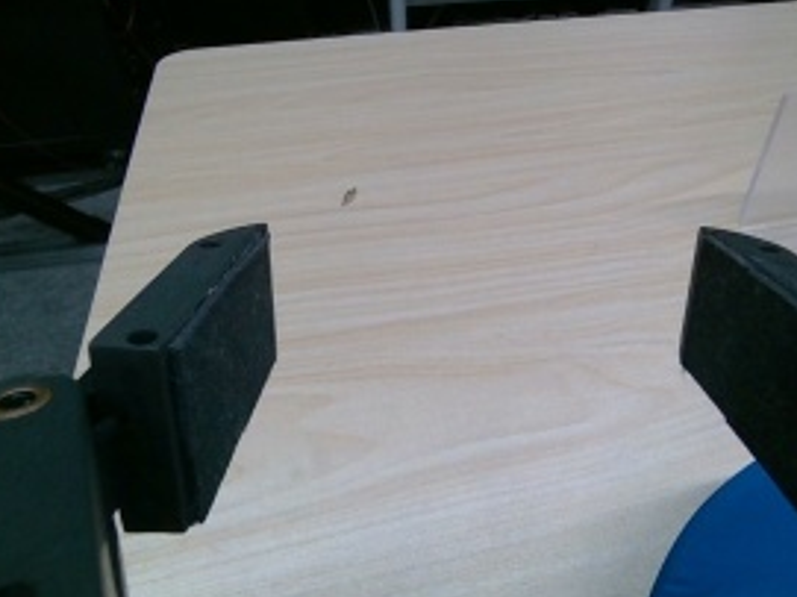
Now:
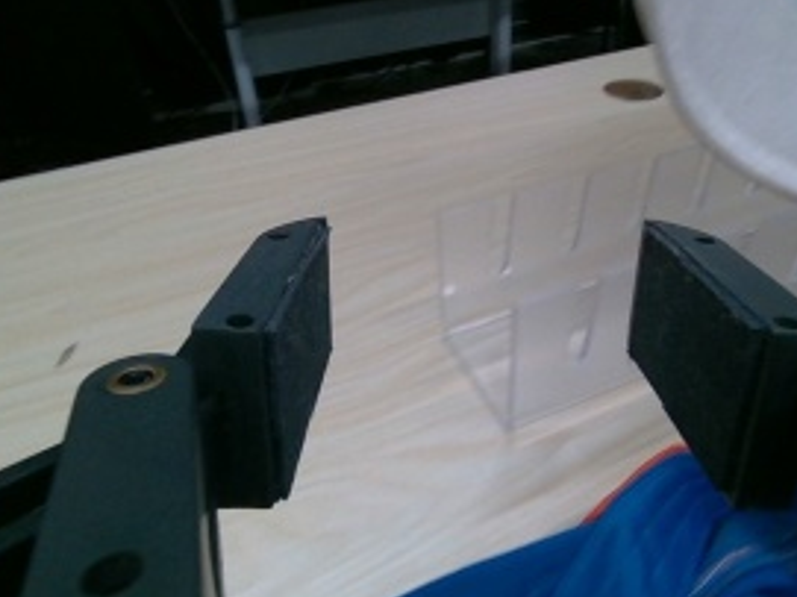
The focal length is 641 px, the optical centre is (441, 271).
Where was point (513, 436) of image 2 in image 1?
out of view
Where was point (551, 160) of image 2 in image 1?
out of view
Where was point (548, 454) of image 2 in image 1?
out of view
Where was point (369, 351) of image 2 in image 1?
[655, 235]
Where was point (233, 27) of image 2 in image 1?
out of view
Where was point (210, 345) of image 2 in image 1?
on the gripper
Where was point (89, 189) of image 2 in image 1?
[334, 59]
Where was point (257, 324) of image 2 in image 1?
on the gripper
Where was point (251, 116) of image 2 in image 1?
hidden
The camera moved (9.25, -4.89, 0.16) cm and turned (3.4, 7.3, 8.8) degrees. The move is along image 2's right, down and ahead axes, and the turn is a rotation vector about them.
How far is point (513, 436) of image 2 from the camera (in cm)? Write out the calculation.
Match in image 1: out of view, so can't triangulate
Depth ≈ 25.9 cm
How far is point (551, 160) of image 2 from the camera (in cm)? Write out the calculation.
Match in image 1: out of view, so can't triangulate
Depth ≈ 45.0 cm
